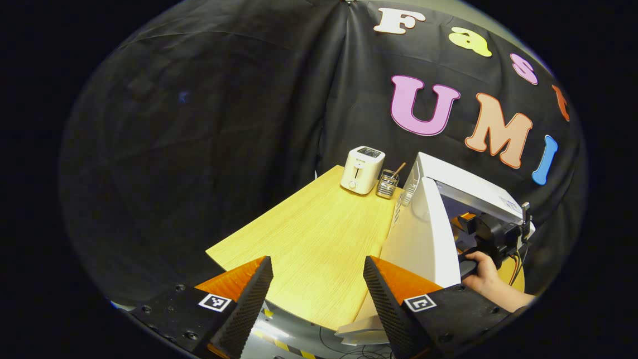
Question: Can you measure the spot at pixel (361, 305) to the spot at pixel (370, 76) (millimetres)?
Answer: Around 1041 mm

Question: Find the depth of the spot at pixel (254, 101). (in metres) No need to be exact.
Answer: Around 0.54 m

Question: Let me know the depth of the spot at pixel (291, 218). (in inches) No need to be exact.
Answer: Around 20 in

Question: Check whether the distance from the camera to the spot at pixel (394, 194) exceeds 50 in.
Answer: No

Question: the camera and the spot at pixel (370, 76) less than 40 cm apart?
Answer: No

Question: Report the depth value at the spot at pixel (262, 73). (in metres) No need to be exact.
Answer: Around 0.50 m

